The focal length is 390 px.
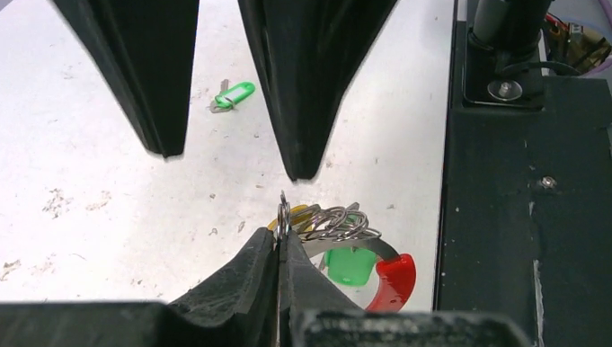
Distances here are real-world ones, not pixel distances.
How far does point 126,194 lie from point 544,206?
361 millimetres

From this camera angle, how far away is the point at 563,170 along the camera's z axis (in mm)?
325

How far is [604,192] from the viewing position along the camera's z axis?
0.308 meters

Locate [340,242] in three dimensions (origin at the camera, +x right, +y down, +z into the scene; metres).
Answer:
(0.014, 0.028, 0.160)

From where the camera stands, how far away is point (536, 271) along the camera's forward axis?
27.6cm

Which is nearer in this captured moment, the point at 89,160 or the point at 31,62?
the point at 89,160

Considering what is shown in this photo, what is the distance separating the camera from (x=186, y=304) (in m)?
0.076

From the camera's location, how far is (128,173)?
0.378 m

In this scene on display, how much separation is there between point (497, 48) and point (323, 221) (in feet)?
1.096

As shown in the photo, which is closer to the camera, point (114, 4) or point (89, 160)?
point (114, 4)

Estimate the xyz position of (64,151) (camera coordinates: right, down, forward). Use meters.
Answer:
(-0.261, -0.024, 0.409)

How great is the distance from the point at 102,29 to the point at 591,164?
0.366m

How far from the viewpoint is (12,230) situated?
13.80 inches

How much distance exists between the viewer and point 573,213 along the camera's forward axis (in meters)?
0.300

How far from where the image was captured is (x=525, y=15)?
367mm

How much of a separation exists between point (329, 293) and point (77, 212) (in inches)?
13.72

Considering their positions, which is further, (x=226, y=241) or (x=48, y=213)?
(x=48, y=213)

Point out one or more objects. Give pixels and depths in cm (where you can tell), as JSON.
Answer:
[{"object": "keyring", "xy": [333, 225]}, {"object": "loose green key", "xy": [234, 95], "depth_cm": 42.4}]
